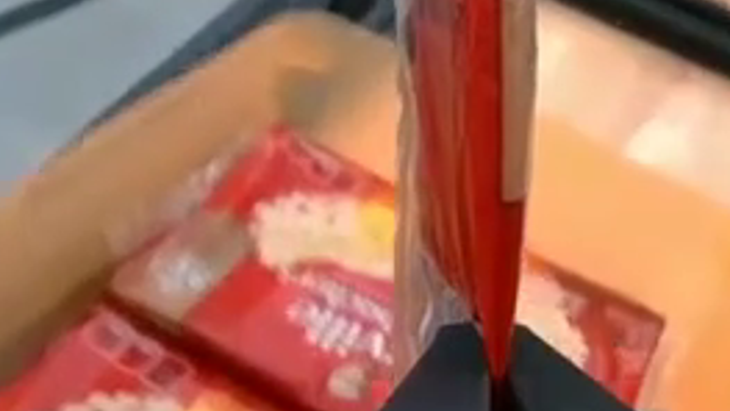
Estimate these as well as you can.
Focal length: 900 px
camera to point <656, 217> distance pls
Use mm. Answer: approximately 305mm
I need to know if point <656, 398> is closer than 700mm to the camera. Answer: yes
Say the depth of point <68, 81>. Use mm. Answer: approximately 1897mm
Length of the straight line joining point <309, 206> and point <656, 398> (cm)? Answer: approximately 12.9cm
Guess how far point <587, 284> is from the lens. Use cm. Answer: approximately 31.0cm
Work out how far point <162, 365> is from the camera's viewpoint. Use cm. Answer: approximately 24.8cm
